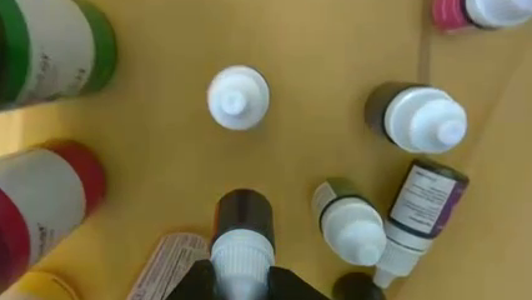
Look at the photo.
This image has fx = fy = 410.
Before I do anything, I need to know how wide the white cap at (239, 95) is. Measure in cm. Number only. -> 1.7
